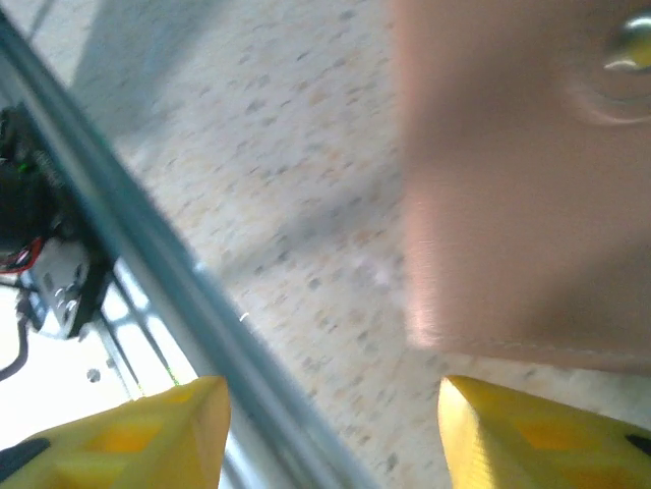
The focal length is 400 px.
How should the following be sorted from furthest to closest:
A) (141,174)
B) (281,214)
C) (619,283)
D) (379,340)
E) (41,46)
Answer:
(41,46), (141,174), (281,214), (379,340), (619,283)

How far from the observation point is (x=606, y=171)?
83 millimetres

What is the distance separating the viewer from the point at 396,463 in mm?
116

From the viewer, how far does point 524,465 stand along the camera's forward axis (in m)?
0.06

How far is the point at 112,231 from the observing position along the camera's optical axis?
0.23 meters

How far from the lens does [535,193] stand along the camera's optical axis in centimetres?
9.1

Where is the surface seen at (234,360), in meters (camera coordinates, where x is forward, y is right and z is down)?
(0.164, -0.038, 0.046)

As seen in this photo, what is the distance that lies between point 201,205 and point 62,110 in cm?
19.3

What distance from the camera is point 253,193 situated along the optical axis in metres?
0.15

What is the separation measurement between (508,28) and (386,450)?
11.8cm

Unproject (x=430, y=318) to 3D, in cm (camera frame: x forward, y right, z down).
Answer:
(10.8, 2.8, 1.9)

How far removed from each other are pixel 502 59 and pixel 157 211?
0.17 m

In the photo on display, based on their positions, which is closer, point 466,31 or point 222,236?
point 466,31

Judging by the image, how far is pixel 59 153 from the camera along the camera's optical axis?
275mm

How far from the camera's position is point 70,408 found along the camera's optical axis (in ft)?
0.91

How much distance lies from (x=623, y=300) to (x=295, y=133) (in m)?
0.10

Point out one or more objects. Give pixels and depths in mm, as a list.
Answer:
- holder (509, 183): 94 mm
- metal rail (203, 295): 175 mm

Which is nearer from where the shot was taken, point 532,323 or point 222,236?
point 532,323
